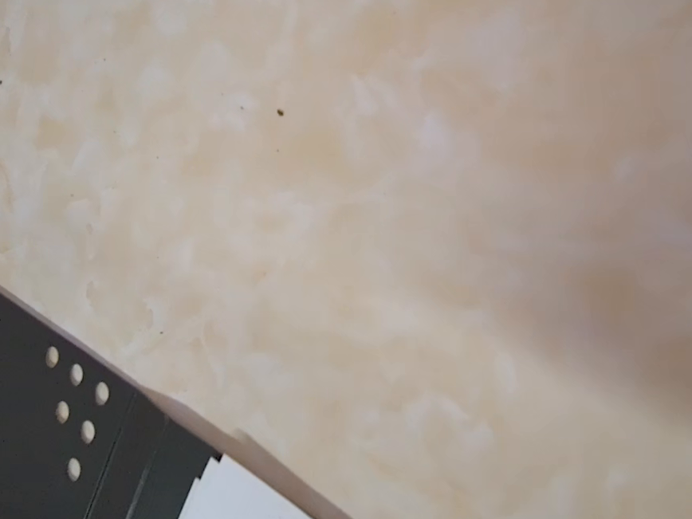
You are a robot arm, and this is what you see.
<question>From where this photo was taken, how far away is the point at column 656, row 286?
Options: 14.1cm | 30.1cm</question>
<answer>14.1cm</answer>
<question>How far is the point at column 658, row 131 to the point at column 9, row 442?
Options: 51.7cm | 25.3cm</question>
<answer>25.3cm</answer>
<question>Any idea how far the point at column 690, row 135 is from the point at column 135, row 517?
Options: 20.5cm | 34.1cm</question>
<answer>20.5cm</answer>
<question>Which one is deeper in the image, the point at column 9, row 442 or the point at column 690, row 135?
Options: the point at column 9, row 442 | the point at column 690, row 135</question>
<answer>the point at column 9, row 442</answer>
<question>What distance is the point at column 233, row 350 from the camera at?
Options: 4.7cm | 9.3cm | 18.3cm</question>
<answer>18.3cm</answer>
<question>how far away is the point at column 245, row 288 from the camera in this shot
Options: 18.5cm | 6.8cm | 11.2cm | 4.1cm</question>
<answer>18.5cm</answer>
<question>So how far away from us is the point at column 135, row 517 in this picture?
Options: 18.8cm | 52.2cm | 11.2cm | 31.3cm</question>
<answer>18.8cm</answer>
